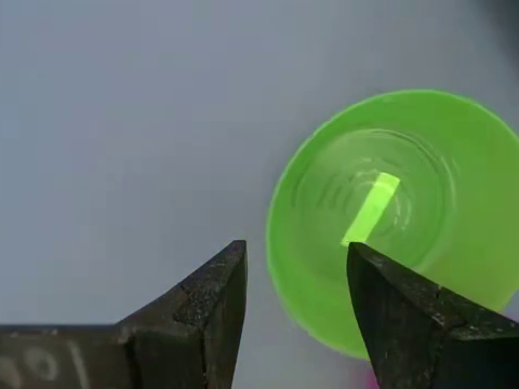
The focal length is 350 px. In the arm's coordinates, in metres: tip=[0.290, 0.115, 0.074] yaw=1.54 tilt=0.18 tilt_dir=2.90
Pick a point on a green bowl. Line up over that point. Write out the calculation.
Green bowl: pixel (413, 216)
Where the gripper would land: (281, 210)
Offset right in the image ≈ 0.068 m
Offset up in the image ≈ -0.004 m
Image right, in the arm's axes = (cos(yaw), sin(yaw)) = (cos(1.54), sin(1.54)) = (0.031, 1.000)
Image up, in the arm's axes = (-sin(yaw), cos(yaw)) = (-1.000, 0.031)
Move = offset right × image right + offset up × image up = 0.068 × (0.031, 1.000) + (-0.004) × (-1.000, 0.031) = (0.006, 0.068) m
Goal = tip + move = (0.290, 0.115) + (0.006, 0.068) = (0.296, 0.183) m
Length of the move = √(0.006² + 0.068²) = 0.068 m
Already lined up (within 0.02 m)? 0.068 ≥ 0.02, so no
